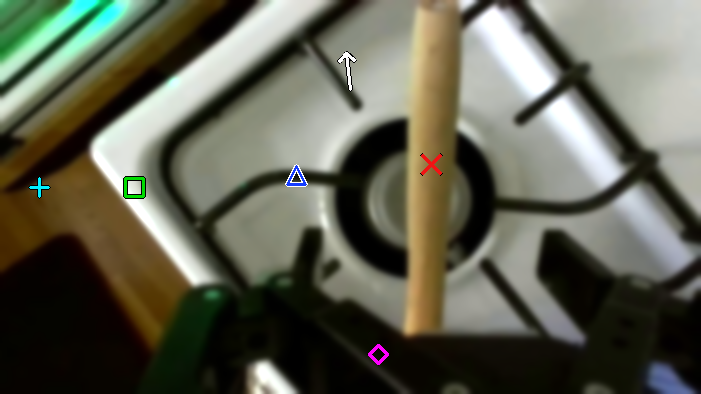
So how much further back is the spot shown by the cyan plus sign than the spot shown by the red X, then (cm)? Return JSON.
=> {"answer_cm": 106.2}
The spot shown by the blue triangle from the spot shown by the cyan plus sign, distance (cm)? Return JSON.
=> {"answer_cm": 136.5}
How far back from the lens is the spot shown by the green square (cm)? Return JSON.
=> {"answer_cm": 23.0}
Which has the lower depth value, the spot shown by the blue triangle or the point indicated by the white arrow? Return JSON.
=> {"answer": "spot shown by the blue triangle"}
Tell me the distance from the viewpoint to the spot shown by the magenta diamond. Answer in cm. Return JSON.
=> {"answer_cm": 8.0}
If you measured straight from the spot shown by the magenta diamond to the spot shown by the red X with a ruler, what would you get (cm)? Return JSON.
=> {"answer_cm": 8.5}
